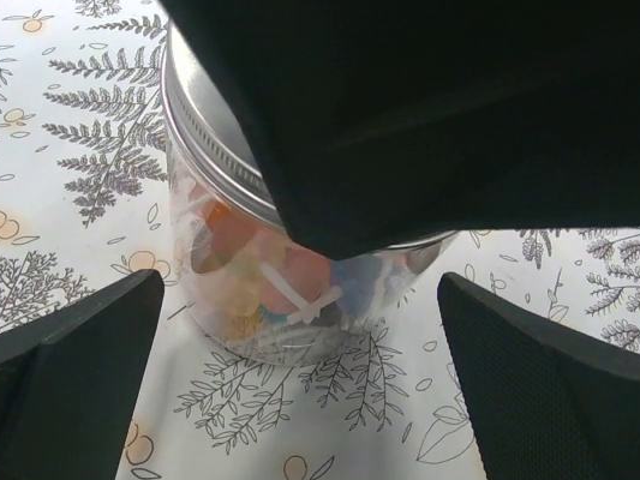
Q: Estimate the camera's range to pixel 83,30.
A. 22.4 cm
B. 45.5 cm
A: A
Q: Next: pixel 276,227 or pixel 453,451, which is closer to the camera?
A. pixel 453,451
B. pixel 276,227
A: B
Q: Distance from camera: which is greater, pixel 592,252 or pixel 584,442?
A. pixel 584,442
B. pixel 592,252
A: B
Q: What's the camera's distance to pixel 268,43?
A. 9.3 cm
B. 4.4 cm
C. 2.1 cm
D. 1.0 cm
A: B
Q: distance from pixel 83,30 to pixel 17,395?
A. 20.8 cm
B. 11.1 cm
A: A
